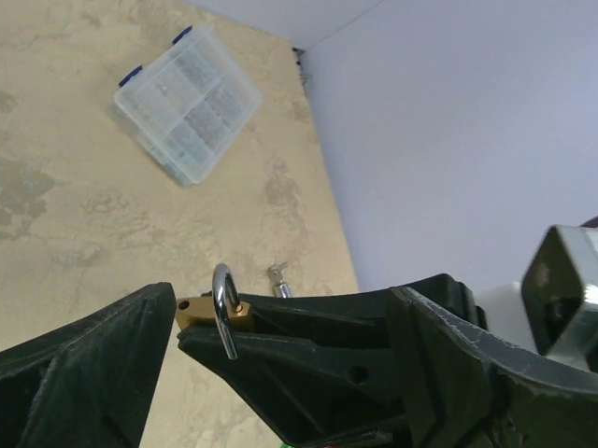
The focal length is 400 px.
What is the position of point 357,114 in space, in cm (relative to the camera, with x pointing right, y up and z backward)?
(11.4, 21.5, -78.9)

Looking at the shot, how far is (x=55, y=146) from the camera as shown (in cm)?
40.7

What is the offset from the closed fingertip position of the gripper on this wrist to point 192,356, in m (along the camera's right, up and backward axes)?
(-0.042, -0.036, -0.036)

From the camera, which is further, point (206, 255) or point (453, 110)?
point (453, 110)

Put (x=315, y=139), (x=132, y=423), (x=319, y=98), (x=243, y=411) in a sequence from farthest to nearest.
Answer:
(x=319, y=98) → (x=315, y=139) → (x=243, y=411) → (x=132, y=423)

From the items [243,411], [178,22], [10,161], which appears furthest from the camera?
[178,22]

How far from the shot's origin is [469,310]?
0.176m

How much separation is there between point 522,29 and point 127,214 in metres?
0.619

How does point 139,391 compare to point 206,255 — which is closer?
point 139,391

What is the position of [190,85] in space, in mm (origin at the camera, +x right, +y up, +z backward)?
(-138, 176, -511)

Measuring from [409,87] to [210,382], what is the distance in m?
0.581

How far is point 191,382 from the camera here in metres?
0.459

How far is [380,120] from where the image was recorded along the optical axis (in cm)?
75.9

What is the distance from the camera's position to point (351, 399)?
179 mm

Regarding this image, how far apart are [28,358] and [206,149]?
0.450 meters

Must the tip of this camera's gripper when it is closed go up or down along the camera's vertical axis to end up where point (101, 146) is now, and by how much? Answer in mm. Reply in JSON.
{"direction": "up", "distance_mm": 111}

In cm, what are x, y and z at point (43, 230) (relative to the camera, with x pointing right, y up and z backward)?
(-24.3, -0.6, -38.1)

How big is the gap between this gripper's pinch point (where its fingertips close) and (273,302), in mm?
43

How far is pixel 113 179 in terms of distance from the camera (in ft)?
1.463

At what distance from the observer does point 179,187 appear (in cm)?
51.2

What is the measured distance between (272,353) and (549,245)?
0.399ft

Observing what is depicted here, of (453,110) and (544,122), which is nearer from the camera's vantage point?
(544,122)

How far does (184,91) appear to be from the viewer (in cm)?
50.3

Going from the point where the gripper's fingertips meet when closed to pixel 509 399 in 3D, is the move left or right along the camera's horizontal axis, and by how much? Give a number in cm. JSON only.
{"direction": "right", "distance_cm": 4.0}

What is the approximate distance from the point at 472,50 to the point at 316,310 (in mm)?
627

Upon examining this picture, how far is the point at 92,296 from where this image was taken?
40.0 centimetres

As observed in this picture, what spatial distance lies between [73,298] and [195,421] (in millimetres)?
193
